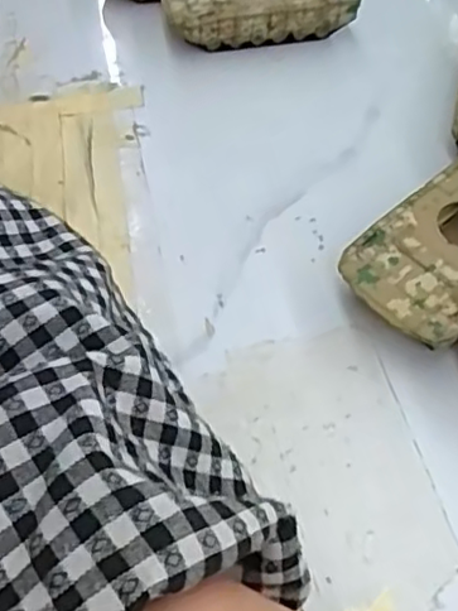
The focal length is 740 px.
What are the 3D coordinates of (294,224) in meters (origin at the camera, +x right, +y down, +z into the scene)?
(0.027, -0.035, 0.311)

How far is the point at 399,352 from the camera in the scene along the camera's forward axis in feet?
0.900

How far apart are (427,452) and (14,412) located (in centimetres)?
14.6

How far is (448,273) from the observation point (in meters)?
0.268

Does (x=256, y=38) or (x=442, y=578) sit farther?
(x=256, y=38)

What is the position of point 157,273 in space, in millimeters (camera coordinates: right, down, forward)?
(-29, -13, 296)

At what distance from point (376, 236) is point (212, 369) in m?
0.079

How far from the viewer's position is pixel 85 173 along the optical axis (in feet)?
1.054

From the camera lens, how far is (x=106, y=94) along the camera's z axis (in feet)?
1.165

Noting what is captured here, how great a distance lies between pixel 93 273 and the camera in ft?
0.788

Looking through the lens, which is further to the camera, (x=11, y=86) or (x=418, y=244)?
(x=11, y=86)

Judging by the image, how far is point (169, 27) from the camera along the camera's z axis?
37.7 cm

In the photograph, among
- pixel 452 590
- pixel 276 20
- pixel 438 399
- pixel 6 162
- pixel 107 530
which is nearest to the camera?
pixel 107 530

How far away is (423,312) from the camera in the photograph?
0.859ft

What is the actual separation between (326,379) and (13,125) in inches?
7.44

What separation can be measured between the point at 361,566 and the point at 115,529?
114mm

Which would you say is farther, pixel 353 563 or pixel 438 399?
pixel 438 399

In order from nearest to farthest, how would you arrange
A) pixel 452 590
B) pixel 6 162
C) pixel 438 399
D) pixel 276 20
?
pixel 452 590, pixel 438 399, pixel 6 162, pixel 276 20

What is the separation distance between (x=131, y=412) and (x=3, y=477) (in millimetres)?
40

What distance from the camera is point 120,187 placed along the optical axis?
322mm

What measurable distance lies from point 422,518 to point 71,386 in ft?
0.428

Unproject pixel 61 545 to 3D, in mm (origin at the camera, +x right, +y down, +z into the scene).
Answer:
(-32, 45, 144)

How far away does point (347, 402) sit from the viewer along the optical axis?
0.865ft
